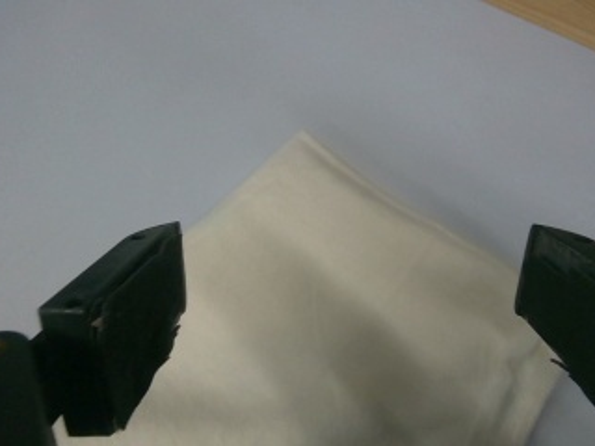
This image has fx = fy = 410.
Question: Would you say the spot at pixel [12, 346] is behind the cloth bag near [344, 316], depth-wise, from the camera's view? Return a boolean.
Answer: False

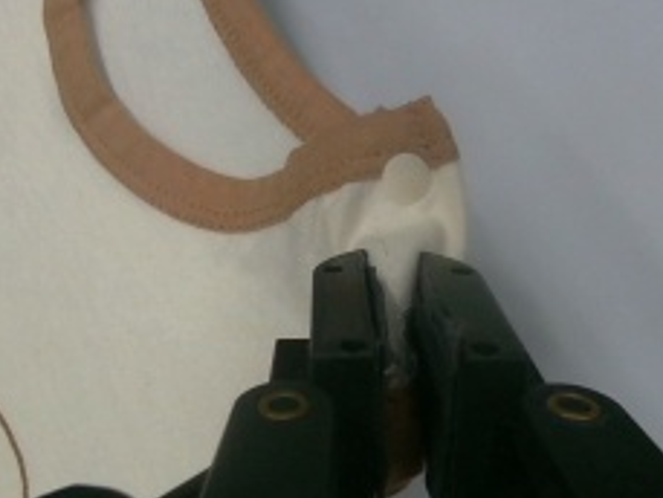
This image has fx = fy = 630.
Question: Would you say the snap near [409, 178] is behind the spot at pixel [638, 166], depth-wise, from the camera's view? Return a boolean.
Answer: False

